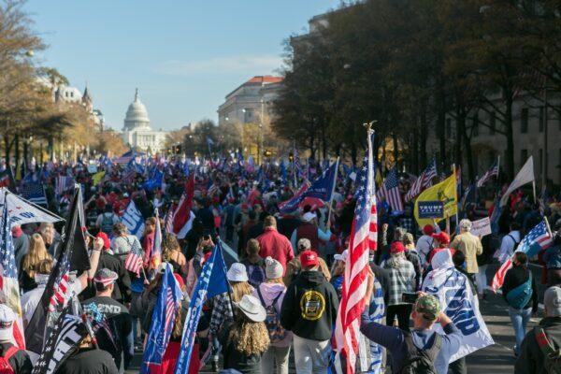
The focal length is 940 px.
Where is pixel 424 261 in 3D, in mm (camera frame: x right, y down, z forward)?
(2134, 1098, 13883)

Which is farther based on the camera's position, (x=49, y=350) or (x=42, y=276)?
(x=42, y=276)

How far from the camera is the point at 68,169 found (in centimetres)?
6091

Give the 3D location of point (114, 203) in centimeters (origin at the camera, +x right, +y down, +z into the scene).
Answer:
(-373, 37, 2111)

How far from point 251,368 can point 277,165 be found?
6927 centimetres

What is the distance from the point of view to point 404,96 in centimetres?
3944

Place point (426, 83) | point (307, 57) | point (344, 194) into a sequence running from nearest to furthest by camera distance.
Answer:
point (344, 194), point (426, 83), point (307, 57)

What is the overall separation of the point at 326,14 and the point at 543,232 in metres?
46.4

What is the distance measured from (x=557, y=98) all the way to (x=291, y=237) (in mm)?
29600

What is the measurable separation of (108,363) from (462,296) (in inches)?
149

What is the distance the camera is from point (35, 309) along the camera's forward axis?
25.5ft

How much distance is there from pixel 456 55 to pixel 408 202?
10272 millimetres

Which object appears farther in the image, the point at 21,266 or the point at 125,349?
the point at 21,266

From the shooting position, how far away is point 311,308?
333 inches

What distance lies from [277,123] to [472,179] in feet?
102

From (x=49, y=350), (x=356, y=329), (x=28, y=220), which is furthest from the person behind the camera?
(x=28, y=220)

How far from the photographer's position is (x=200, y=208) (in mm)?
19344

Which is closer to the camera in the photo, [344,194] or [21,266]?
[21,266]

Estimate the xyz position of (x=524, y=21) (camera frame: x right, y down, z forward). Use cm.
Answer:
(737, -500, 2845)

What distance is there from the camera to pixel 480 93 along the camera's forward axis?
3628 cm

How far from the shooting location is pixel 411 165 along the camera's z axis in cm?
5381

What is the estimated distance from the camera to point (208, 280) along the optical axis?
24.4 ft

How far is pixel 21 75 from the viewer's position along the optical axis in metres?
50.1
